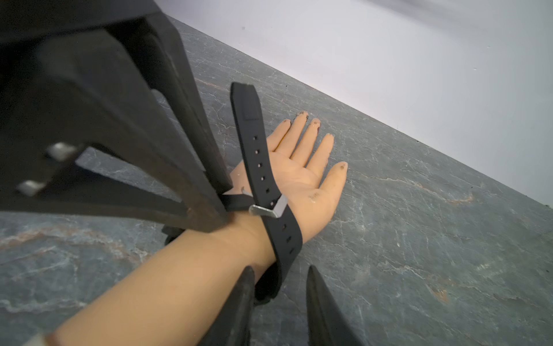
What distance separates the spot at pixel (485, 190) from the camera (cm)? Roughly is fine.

Approx. 33 centimetres

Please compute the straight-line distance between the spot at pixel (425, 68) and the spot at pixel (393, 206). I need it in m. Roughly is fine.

Approx. 0.27 metres

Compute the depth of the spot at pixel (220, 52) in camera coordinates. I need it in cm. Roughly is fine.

Approx. 42 centimetres

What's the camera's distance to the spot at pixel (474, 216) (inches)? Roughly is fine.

Approx. 10 inches

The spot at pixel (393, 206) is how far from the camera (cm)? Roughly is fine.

Approx. 23 centimetres

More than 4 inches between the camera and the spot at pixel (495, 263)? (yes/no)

Yes

